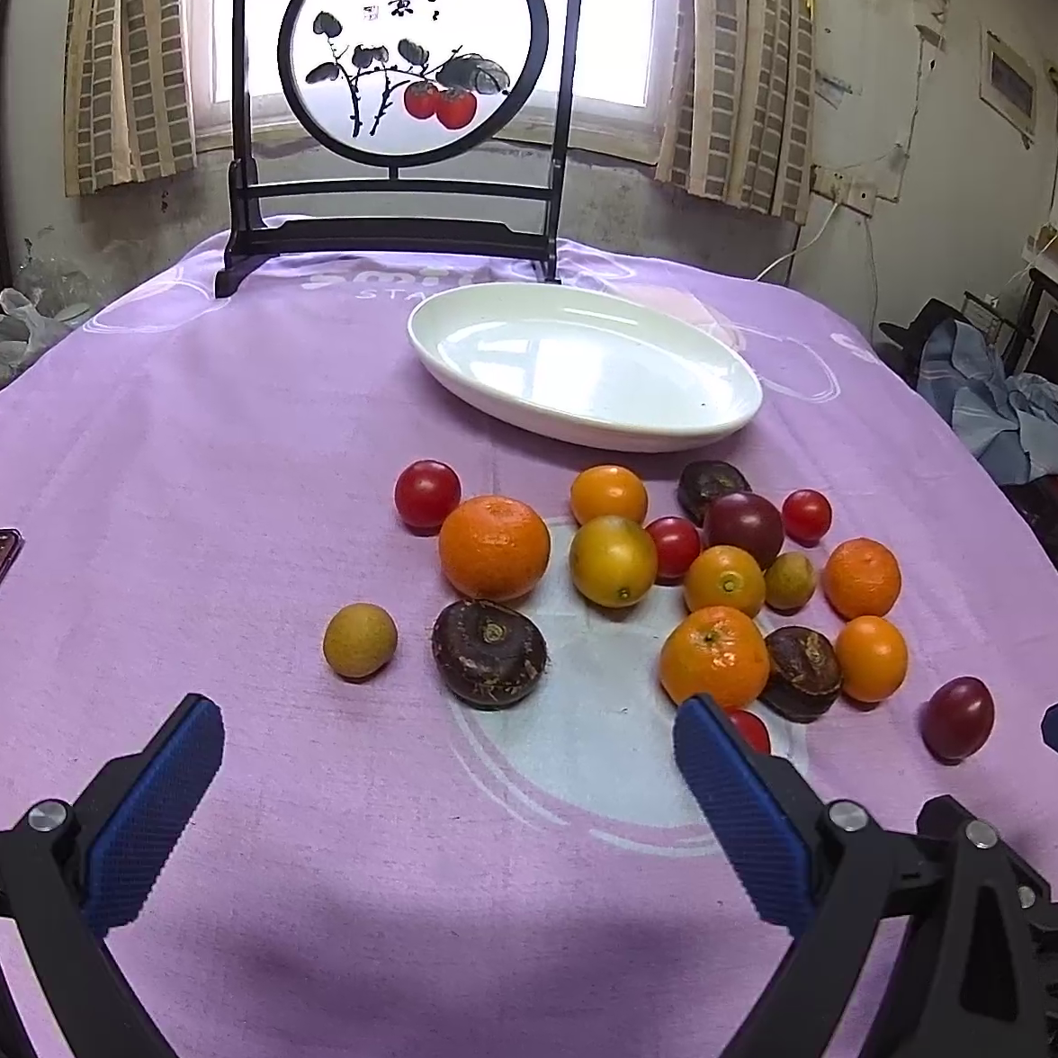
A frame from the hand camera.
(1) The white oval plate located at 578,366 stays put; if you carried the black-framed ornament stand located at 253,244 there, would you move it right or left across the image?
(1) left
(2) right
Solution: 2
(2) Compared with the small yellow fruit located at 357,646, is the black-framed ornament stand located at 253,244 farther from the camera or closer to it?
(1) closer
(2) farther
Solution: 2
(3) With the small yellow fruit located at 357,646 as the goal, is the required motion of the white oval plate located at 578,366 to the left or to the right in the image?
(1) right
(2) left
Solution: 2
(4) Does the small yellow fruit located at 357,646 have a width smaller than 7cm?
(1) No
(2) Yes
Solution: 2
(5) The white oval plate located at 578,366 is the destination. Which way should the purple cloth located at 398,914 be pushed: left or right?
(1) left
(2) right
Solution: 2
